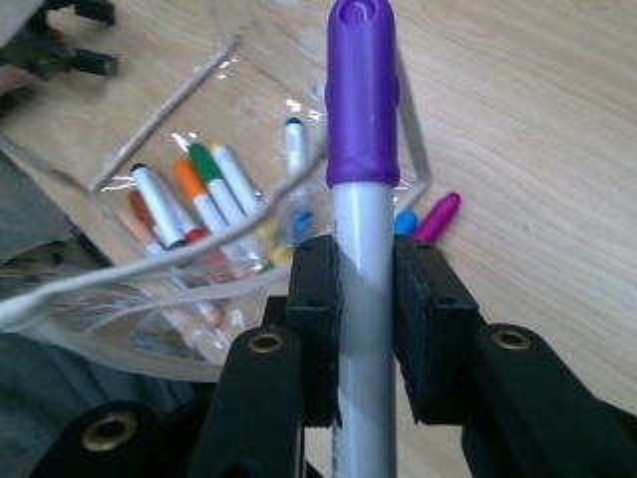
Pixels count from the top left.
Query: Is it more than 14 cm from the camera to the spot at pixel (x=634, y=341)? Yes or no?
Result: Yes
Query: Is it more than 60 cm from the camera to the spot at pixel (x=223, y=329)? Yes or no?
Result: No
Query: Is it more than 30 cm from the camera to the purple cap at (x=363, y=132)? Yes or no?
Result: No
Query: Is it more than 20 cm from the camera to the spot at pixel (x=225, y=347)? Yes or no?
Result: Yes
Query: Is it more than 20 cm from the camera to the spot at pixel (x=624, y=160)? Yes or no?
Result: Yes
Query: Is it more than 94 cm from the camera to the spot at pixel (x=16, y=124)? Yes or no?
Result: No
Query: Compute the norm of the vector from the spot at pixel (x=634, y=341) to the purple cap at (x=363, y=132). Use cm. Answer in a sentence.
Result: Going straight from the spot at pixel (x=634, y=341) to the purple cap at (x=363, y=132) covers 26.7 cm.
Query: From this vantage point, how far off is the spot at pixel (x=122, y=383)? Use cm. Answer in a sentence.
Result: The estimated depth of the spot at pixel (x=122, y=383) from the camera is 35.2 cm.
